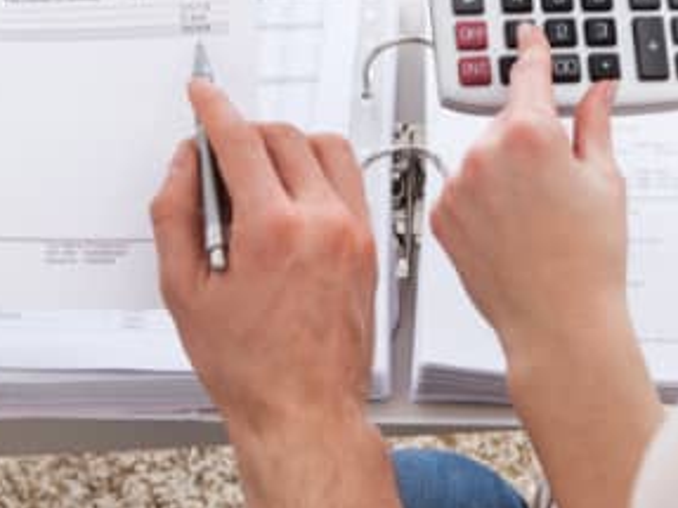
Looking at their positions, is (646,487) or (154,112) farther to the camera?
(154,112)

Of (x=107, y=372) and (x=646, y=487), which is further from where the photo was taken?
(x=107, y=372)

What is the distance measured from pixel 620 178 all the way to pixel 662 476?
7.9 inches

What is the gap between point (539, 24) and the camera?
1.96ft

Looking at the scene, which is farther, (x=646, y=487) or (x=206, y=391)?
(x=206, y=391)

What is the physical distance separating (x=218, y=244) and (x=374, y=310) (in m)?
0.08

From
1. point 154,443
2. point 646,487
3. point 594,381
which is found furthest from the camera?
point 154,443

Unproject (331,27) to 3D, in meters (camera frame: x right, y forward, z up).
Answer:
(0.00, 0.66, 0.10)

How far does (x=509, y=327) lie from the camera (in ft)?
1.73

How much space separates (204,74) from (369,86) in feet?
0.34

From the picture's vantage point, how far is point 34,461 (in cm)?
113

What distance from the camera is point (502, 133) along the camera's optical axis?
21.2 inches

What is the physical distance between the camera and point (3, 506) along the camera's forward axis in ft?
3.63

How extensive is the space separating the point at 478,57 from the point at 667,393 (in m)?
0.16

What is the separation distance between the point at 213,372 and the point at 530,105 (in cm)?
16

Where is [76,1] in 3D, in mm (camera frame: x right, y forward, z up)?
(-106, 578, 102)

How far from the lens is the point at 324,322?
545 millimetres

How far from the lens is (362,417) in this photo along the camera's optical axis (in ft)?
1.81

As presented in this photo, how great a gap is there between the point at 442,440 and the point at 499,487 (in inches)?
16.0

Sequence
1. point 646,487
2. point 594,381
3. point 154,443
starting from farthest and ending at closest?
1. point 154,443
2. point 594,381
3. point 646,487

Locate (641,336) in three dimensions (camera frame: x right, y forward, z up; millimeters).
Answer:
(121, 577, -33)

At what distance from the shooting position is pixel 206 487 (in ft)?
3.60

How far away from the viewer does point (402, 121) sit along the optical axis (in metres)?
0.65
